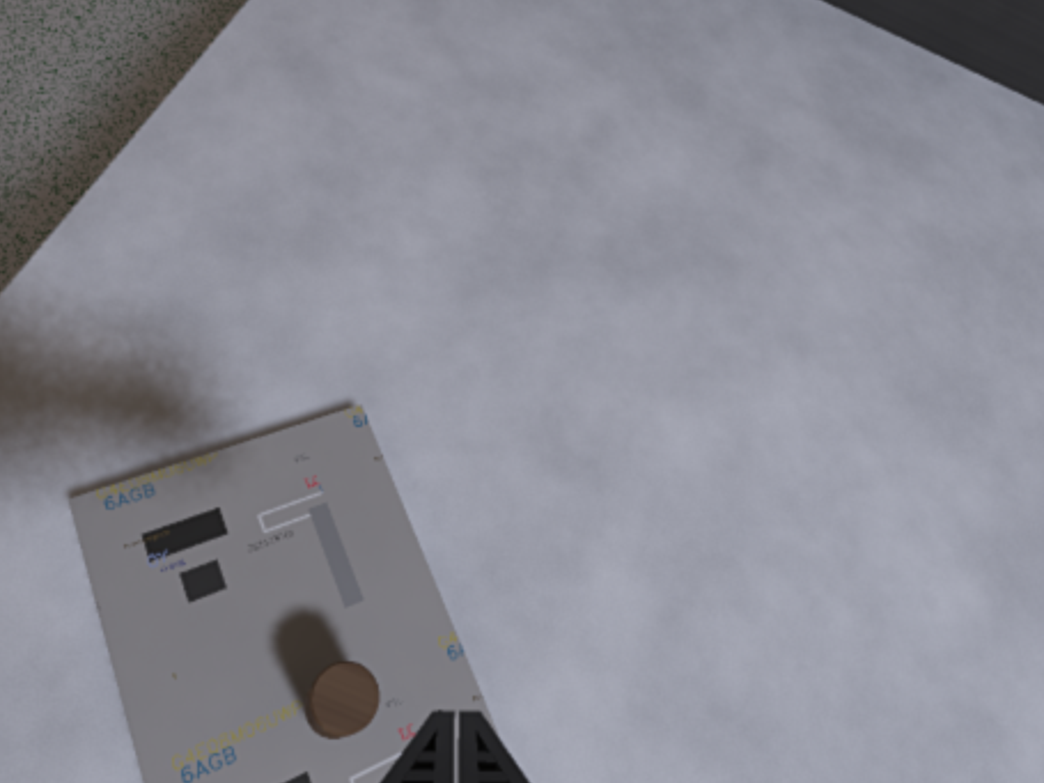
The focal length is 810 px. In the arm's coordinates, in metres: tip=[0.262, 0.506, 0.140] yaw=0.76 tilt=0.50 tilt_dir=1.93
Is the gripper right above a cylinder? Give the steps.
Cylinder: at (343, 701)
Going straight down, the gripper lands at: (360, 743)
Offset right in the image ≈ -0.010 m
Offset up in the image ≈ 0.011 m
Image right, in the arm's axes = (cos(yaw), sin(yaw)) = (cos(0.76), sin(0.76)) = (0.725, 0.689)
Image up, in the arm's axes = (-sin(yaw), cos(yaw)) = (-0.689, 0.725)
Move = offset right * image right + offset up * image up = -0.010 * (0.725, 0.689) + 0.011 * (-0.689, 0.725) = (-0.015, 0.001) m
Goal = tip + move = (0.262, 0.506) + (-0.015, 0.001) = (0.247, 0.507) m
Distance to move = sqrt((-0.015)^2 + 0.001^2) = 0.015 m
Lined up (within 0.02 m)? 0.015 < 0.02, so yes
